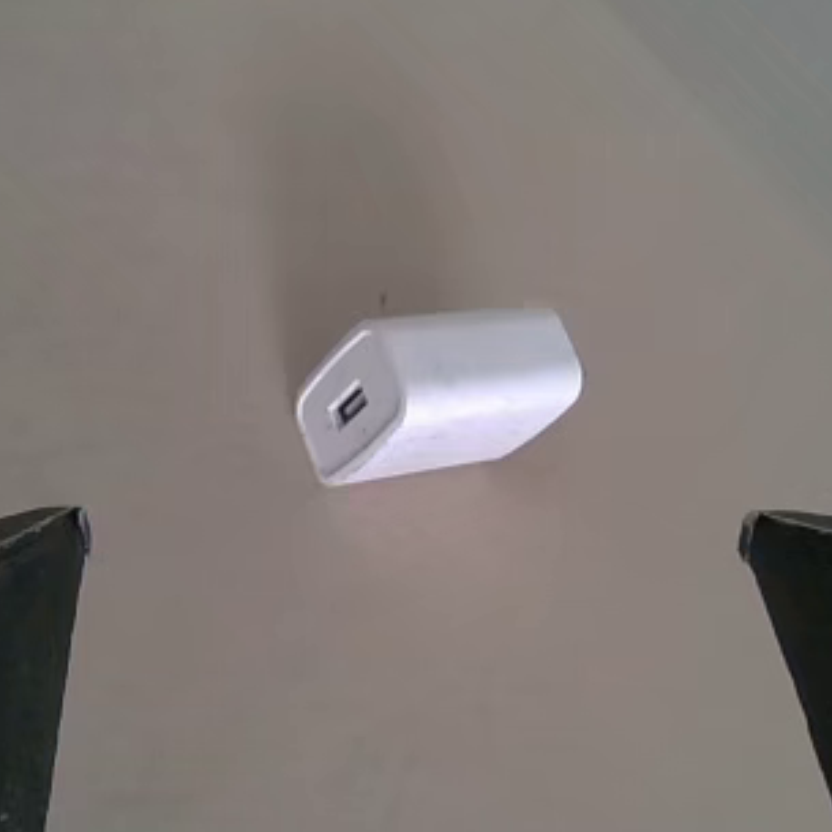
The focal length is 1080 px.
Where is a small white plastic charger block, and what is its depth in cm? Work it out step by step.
Position in the image: (454, 385)
Edge pixels: (299, 412), (579, 365)
Span in pixels = √((579 − 299)² + (412 − 365)²) = 284 px
Real span ≈ 5.9 cm
Distance from the camera = focal length × real span / span in pixels = 1080 × 5.9 / 284 = 22.4 cm
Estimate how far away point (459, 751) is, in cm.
22.7
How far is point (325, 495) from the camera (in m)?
0.238
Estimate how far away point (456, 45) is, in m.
0.341
